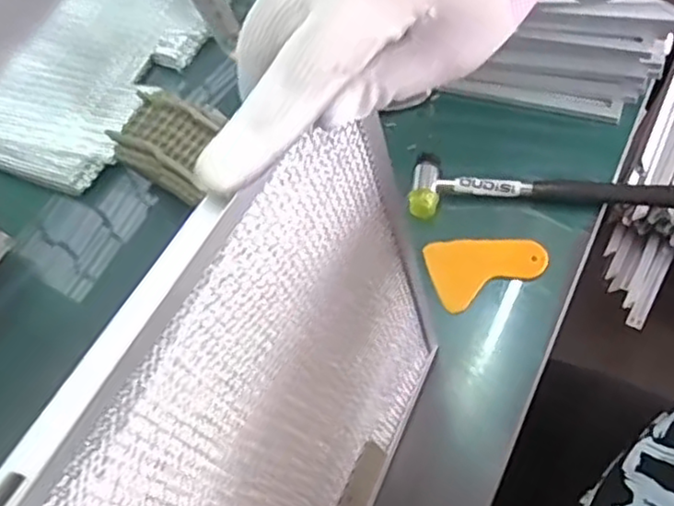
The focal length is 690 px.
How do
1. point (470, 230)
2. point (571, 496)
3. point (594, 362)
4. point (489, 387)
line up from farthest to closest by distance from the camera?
point (594, 362) → point (571, 496) → point (470, 230) → point (489, 387)

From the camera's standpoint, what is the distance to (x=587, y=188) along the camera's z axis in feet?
1.945

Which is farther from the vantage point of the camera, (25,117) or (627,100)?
(25,117)

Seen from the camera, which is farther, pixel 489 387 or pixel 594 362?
pixel 594 362

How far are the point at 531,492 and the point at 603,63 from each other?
442 millimetres

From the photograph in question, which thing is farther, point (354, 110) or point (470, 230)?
point (470, 230)

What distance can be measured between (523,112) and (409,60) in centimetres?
46.1

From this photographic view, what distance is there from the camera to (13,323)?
2.418ft

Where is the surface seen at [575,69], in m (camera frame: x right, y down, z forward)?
(0.228, -0.175, 0.628)

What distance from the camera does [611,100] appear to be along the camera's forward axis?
64.0cm

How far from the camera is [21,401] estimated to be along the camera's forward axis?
29.03 inches

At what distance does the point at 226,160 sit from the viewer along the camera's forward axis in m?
0.231

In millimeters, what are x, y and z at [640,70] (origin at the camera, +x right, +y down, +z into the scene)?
(284, -172, 604)

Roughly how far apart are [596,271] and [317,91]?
0.621m

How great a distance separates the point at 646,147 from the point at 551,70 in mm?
153

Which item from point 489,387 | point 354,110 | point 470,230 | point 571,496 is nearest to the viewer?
point 354,110

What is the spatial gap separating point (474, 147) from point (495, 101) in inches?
3.28

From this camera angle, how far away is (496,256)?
59.4 centimetres

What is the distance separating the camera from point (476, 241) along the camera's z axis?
604 mm

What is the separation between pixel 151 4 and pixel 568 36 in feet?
1.508

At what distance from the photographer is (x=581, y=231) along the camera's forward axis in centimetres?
59.1

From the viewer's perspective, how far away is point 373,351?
0.508m

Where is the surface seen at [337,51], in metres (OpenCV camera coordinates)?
(0.002, -0.063, 0.223)
